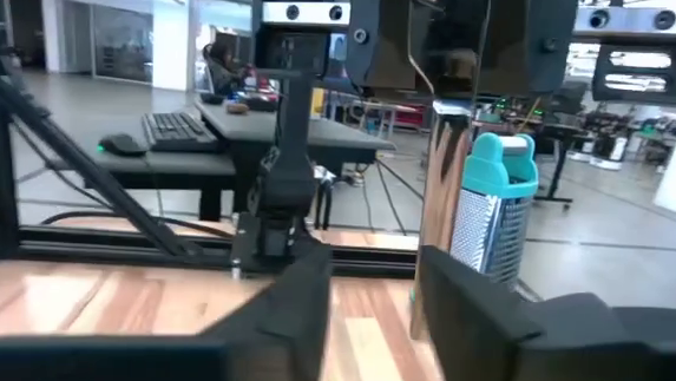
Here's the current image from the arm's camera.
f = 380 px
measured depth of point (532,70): 14.0 centimeters
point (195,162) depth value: 86.1 centimeters
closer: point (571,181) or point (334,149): Point (334,149)
